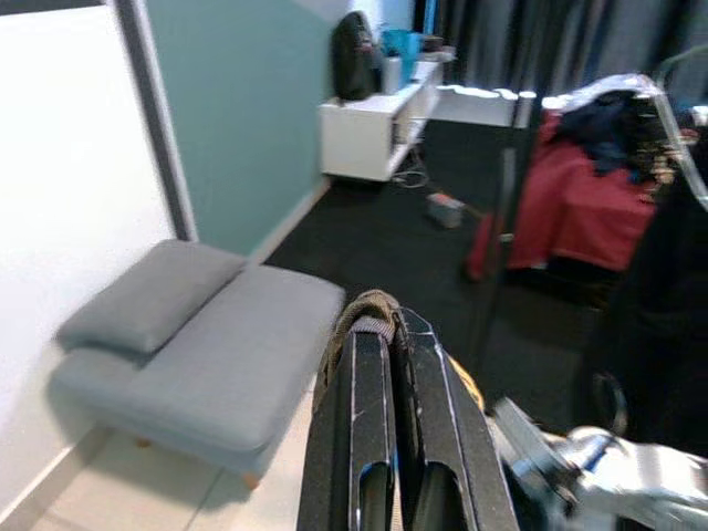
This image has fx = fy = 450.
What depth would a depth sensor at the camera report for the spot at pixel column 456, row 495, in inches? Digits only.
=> 2.5
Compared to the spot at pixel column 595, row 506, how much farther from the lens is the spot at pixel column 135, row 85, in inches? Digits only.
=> 29.9
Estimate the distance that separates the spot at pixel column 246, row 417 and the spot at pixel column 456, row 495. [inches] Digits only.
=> 36.2
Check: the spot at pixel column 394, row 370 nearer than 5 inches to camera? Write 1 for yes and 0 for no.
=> 1
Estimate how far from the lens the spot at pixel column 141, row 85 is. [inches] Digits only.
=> 44.5
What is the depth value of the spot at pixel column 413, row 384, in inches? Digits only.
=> 3.0
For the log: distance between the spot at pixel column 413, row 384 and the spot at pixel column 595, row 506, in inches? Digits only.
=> 14.7
